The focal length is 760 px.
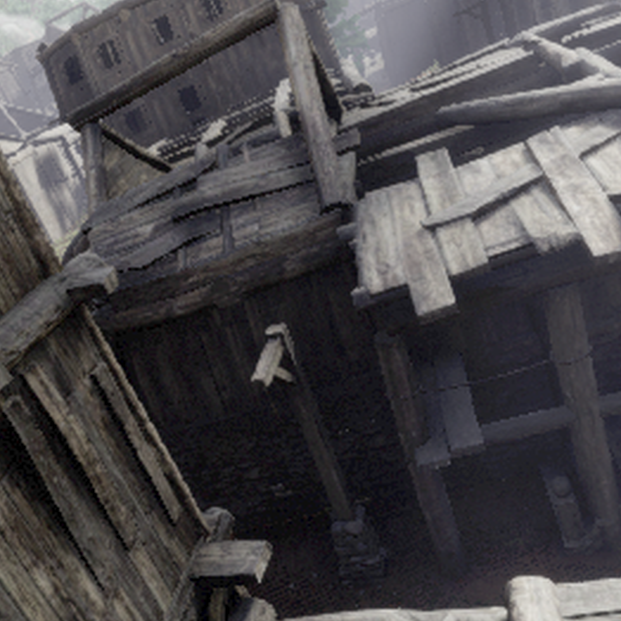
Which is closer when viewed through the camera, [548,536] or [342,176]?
[548,536]

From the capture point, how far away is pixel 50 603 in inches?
181

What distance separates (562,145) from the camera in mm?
11573

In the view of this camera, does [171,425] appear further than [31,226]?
Yes

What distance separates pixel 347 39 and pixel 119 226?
3681cm

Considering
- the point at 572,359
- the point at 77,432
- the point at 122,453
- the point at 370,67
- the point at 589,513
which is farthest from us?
the point at 370,67

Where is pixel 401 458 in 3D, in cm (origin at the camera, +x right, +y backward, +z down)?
(159, -1427, 279)

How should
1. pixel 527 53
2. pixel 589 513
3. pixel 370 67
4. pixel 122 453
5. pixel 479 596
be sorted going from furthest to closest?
pixel 370 67 → pixel 527 53 → pixel 589 513 → pixel 479 596 → pixel 122 453

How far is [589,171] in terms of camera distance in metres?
10.8

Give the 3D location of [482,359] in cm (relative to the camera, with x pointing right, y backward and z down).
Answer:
(276, -1339, 89)

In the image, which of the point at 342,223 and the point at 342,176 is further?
the point at 342,176

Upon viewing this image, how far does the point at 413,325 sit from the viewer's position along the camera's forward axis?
35.6 ft

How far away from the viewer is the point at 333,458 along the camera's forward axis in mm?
12190

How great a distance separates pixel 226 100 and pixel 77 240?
1025cm

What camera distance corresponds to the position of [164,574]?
6.10m

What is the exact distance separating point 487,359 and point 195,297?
5026 mm

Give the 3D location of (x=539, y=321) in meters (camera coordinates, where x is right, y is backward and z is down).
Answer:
(3.54, -13.04, 0.25)

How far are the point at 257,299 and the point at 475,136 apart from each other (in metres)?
4.89

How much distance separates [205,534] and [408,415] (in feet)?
16.7

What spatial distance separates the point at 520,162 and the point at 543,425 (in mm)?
3784

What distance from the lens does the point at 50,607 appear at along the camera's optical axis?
15.0ft

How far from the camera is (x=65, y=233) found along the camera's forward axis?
157 feet

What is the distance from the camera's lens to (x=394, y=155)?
14.7 m
